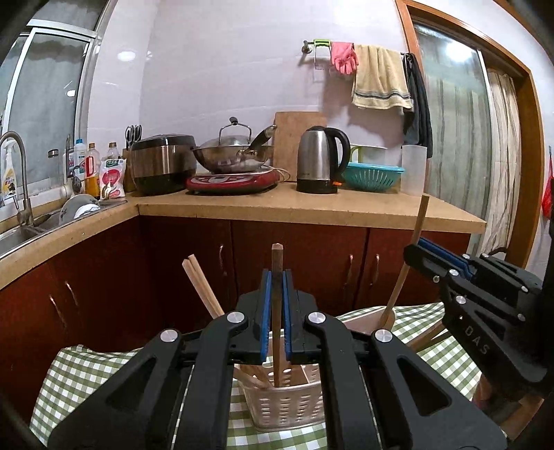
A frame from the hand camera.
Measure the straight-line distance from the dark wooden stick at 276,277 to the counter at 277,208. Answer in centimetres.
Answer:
I'd say 41.3 cm.
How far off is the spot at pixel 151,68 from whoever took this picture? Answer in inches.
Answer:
The spot at pixel 151,68 sits about 38.8 in away.
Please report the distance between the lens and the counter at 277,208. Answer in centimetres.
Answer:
I'd estimate 52.5 cm.
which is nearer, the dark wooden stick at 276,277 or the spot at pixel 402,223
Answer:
That's the dark wooden stick at 276,277.
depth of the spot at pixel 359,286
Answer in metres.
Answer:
0.563 m from the camera.
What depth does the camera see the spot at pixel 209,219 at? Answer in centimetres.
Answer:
The spot at pixel 209,219 sits about 58.0 cm away.
